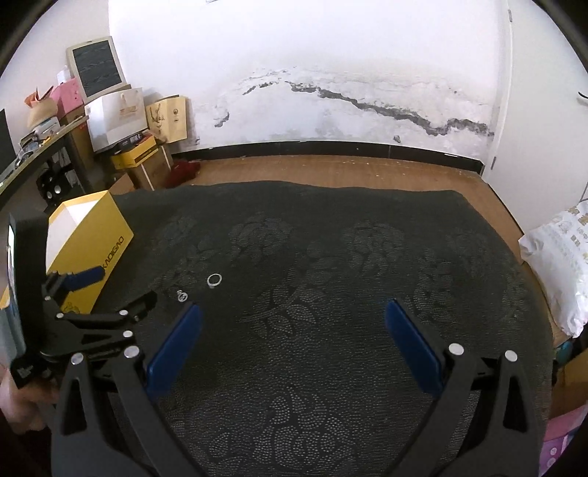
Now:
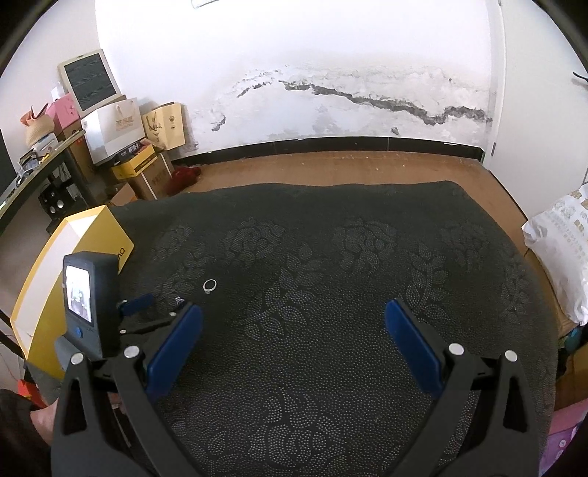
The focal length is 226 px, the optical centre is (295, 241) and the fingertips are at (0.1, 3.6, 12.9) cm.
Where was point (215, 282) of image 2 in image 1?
[220, 276]
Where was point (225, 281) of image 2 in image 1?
[231, 276]
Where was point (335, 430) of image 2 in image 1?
[344, 431]
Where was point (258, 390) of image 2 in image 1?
[264, 389]
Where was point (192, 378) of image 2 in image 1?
[193, 377]
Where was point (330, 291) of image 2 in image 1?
[339, 290]
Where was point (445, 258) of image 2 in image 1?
[451, 264]
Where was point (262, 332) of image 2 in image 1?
[269, 330]
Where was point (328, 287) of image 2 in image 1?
[337, 287]
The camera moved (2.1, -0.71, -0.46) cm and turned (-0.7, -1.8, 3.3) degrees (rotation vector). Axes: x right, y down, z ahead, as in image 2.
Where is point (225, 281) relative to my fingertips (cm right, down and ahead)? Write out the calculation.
In image 1: (231, 276)
Lens distortion: small
Corrected for the turn = (231, 276) rotated by (0.7, 1.8, -3.3) degrees = (241, 276)
Disparity in x = 241 - 225 = 16 px
Pixels from centre = 241 - 295 = -54 px
Depth = (focal length · move right - pixels from centre · move ahead) / disparity = (226 · 2.1 - (-54) · (-0.46)) / 16 = (474.6 - 24.84) / 16 = 449.76 / 16 = 28.1 cm
Right of the camera ≈ -9.1 cm
Down from the camera ≈ 5.2 cm
Offset = (right, down, depth) - fingertips = (-9.1, 5.2, 28.1) - (0.1, 3.6, 12.9) = (-9.2, 1.6, 15.2) cm
Would the fingertips close on that exact spot? no
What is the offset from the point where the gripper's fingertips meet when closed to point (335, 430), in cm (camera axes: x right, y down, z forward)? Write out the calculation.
In image 1: (344, 431)
Lens distortion: too large to triangulate
Depth ≈ 14.5 cm
Right of the camera ≈ 3.5 cm
Down from the camera ≈ 16.9 cm
Offset = (right, down, depth) - fingertips = (3.5, 16.9, 14.5) - (0.1, 3.6, 12.9) = (3.4, 13.3, 1.6) cm
Would the fingertips close on that exact spot? no
